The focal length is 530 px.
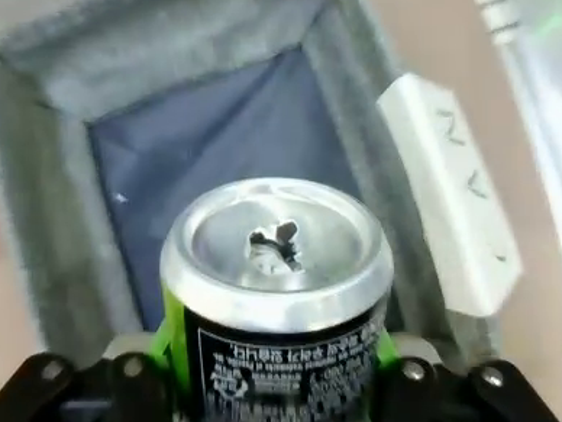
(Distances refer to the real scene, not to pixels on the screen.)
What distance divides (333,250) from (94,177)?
10.67 inches

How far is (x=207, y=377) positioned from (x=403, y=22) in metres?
0.308

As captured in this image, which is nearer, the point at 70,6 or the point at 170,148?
the point at 70,6

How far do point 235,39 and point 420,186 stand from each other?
0.161 m

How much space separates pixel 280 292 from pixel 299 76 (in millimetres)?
264

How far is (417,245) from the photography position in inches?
12.50

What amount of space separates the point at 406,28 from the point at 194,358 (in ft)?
0.998

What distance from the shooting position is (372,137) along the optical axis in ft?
1.068

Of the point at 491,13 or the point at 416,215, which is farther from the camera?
the point at 491,13

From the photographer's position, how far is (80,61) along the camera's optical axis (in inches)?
12.49

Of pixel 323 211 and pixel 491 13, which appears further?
pixel 491 13

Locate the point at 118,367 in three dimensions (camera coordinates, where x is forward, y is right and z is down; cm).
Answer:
(10.3, -3.4, 3.3)

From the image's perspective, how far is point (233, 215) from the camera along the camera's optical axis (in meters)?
0.119

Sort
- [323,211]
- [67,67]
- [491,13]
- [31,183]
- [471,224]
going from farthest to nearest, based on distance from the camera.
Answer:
[491,13] → [67,67] → [31,183] → [471,224] → [323,211]

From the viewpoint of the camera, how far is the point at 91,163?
0.345 m

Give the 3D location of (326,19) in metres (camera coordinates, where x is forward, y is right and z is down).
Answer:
(0.334, 0.032, -0.127)

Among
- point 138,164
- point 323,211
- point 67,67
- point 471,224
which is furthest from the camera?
point 138,164

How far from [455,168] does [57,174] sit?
0.794ft

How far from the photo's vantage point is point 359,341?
107 mm

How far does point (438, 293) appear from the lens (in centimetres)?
31.0

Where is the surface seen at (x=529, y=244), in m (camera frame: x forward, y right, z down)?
(0.325, 0.166, 0.024)

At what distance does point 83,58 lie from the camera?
12.45 inches

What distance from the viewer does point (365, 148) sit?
1.079ft
